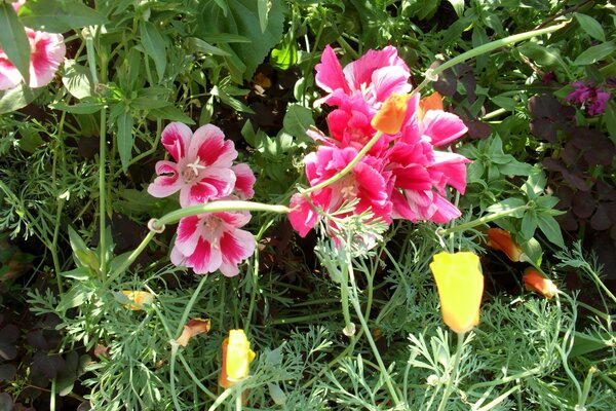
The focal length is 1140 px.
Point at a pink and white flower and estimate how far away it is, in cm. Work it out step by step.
Location: (362, 78)
Endpoints: (316, 82), (410, 73)
Span in the image = √((410 - 316)² + (82 - 73)²) = 94 px
Real span ≈ 4.8 cm
Depth = focal length × real span / span in the image = 1140 × 4.8 / 94 = 58.2 cm
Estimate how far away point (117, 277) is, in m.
0.606
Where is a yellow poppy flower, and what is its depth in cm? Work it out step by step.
Location: (459, 289)
Endpoints: (455, 253), (464, 332)
Span in the image = √((464 - 455)² + (332 - 253)²) = 80 px
Real span ≈ 3.5 cm
Depth = focal length × real span / span in the image = 1140 × 3.5 / 80 = 49.9 cm
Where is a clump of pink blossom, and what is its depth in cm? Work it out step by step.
Location: (386, 161)
Endpoints: (329, 46), (407, 219)
Span in the image = √((407 - 329)² + (219 - 46)²) = 190 px
Real span ≈ 9.6 cm
Depth = focal length × real span / span in the image = 1140 × 9.6 / 190 = 57.6 cm
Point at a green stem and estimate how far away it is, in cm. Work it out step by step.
Location: (487, 49)
Endpoints: (413, 90), (569, 21)
Span in the image = √((569 - 413)² + (90 - 21)²) = 171 px
Real span ≈ 7.7 cm
Depth = focal length × real span / span in the image = 1140 × 7.7 / 171 = 51.3 cm
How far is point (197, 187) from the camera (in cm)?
59.9
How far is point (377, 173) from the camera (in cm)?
55.5
